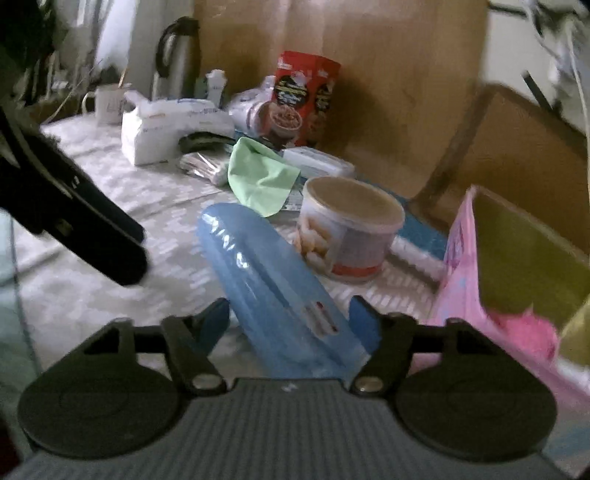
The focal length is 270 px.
Checking: how far is the spot at pixel <349, 17> from my camera right now? 0.374 m
depth from camera for the spot at pixel <426, 100> 0.371 m
What's the distance from my viewpoint to the spot at pixel <155, 232>? 0.203 m
What's the camera's distance to the spot at pixel <143, 210>? 0.223 m
Of the spot at pixel <286, 171> and the spot at pixel <457, 96>, is the latter farther from the camera? yes
